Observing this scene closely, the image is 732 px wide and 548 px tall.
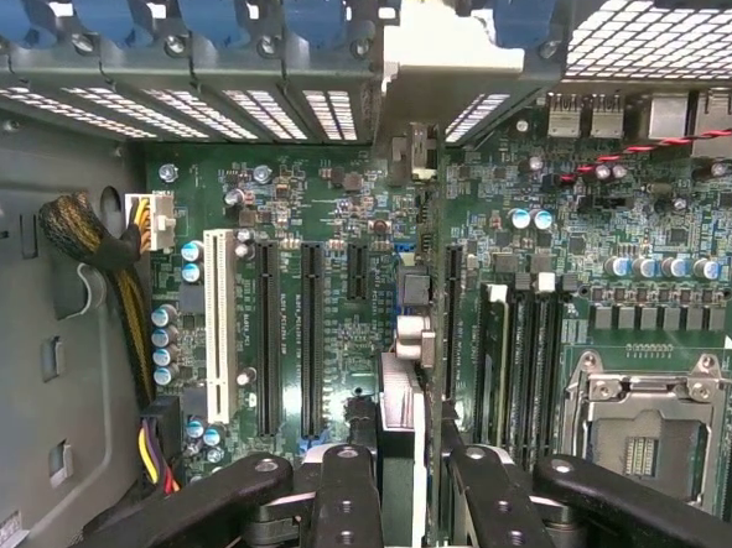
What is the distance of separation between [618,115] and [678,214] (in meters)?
0.056

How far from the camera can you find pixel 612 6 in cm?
11.5

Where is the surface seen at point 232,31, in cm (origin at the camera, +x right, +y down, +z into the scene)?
(-2.7, -4.9, 9.7)

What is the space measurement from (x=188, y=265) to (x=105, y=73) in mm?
113

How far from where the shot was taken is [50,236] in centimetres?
15.0

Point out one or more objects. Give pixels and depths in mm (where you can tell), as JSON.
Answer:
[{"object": "motherboard", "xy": [571, 231], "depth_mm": 216}, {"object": "blue slot latches", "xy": [226, 9], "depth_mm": 93}, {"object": "gpu", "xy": [401, 330]}]

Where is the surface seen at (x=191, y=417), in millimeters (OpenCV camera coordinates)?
(-81, 66, 225)

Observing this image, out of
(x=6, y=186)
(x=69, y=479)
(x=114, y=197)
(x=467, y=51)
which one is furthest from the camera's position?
(x=114, y=197)

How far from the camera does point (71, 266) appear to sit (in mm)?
175

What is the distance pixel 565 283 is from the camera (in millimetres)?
201

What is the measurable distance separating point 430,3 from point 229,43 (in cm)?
4.2

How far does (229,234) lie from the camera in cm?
21.0

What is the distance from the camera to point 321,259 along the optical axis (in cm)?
21.5

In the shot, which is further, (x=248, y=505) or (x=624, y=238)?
(x=624, y=238)

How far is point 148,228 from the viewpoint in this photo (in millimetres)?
196

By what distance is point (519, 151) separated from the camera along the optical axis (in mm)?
212

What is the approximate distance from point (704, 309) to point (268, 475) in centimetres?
21.0

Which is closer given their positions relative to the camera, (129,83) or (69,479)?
(129,83)
